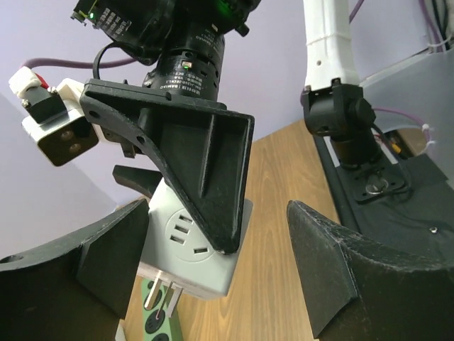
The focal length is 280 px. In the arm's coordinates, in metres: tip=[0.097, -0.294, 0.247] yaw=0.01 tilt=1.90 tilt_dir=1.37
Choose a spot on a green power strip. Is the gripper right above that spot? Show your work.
Green power strip: at (163, 328)
Spot straight below the gripper: (227, 216)
Error right in the picture ~ -0.231 m
Error up in the picture ~ 0.112 m (measured in the arm's xy plane; from this camera angle, the point appears below the landing spot)
Picture right, in the arm's axes = (cos(yaw), sin(yaw)) = (cos(0.01), sin(0.01)) = (1.000, 0.010)
Picture up, in the arm's axes = (-sin(yaw), cos(yaw)) = (-0.010, 1.000)
Move = error right * picture right + error up * picture up = -0.231 * (1.000, 0.010) + 0.112 * (-0.010, 1.000) = (-0.232, 0.110) m
Target = tip + move = (0.097, -0.294) + (-0.232, 0.110) = (-0.135, -0.184) m
Distance to move = sqrt((-0.232)**2 + 0.110**2) = 0.257 m
Lined up (within 0.02 m)? 0.257 >= 0.02, so no
